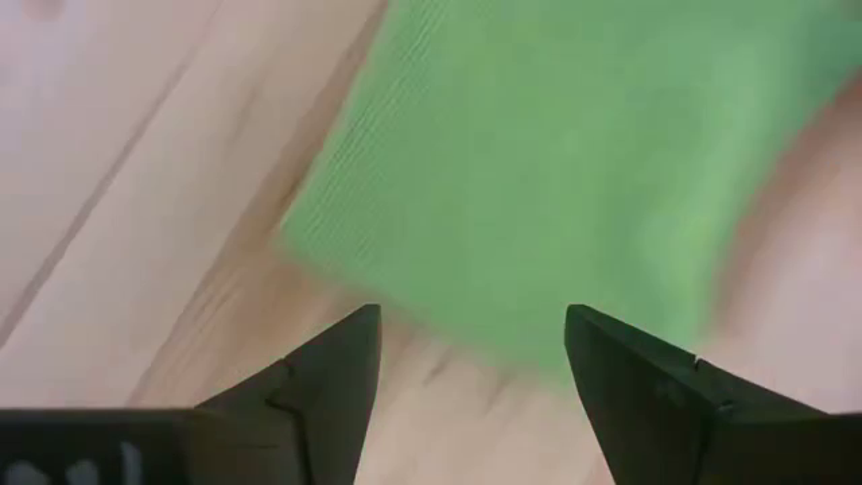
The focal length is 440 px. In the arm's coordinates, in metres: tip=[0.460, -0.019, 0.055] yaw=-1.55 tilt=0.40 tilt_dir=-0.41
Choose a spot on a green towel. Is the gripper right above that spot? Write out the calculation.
Green towel: pixel (563, 132)
Spot straight below the gripper: (432, 290)
Offset right in the picture ≈ 0.054 m
Offset up in the picture ≈ 0.065 m
Picture right, in the arm's axes = (cos(yaw), sin(yaw)) = (cos(-1.55), sin(-1.55)) = (0.021, -1.000)
Picture up, in the arm's axes = (-sin(yaw), cos(yaw)) = (1.000, 0.021)
Move = offset right × picture right + offset up × picture up = 0.054 × (0.021, -1.000) + 0.065 × (1.000, 0.021) = (0.066, -0.053) m
Goal = tip + move = (0.460, -0.019) + (0.066, -0.053) = (0.526, -0.072) m
Distance to move = √(0.066² + (-0.053)²) = 0.085 m
Lined up (within 0.02 m)? 0.085 ≥ 0.02, so no
